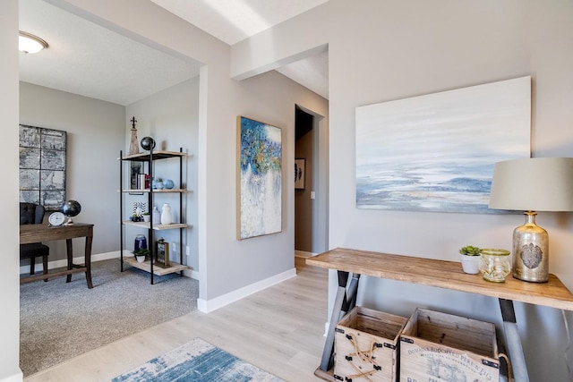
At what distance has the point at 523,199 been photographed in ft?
3.99

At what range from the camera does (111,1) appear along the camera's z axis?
195 cm

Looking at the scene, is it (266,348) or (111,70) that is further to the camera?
(111,70)

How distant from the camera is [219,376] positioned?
1.70 m

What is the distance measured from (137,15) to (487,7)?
230cm

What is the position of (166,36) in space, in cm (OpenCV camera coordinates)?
(-97, -125, 228)

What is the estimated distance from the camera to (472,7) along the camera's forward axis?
163 cm

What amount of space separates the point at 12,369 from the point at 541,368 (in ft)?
9.12

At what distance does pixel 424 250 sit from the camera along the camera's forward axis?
5.79ft

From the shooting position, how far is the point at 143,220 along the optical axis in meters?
3.98

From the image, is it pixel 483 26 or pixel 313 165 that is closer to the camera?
pixel 483 26

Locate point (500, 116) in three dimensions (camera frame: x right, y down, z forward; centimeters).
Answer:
(115, -40, 152)

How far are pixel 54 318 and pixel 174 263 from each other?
4.60 ft

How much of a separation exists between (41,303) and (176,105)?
2694 mm

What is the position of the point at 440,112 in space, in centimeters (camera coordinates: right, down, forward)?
(92, -47, 170)

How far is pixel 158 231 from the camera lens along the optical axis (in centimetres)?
409

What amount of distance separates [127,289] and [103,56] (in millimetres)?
2553

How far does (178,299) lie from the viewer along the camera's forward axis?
2910 mm

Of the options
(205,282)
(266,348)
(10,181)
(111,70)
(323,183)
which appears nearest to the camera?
(10,181)

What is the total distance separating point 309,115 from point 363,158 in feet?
10.1

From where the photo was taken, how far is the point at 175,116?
3910mm

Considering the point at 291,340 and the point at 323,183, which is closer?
the point at 291,340

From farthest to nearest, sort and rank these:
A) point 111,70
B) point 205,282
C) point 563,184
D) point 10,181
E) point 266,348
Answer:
point 111,70, point 205,282, point 266,348, point 10,181, point 563,184
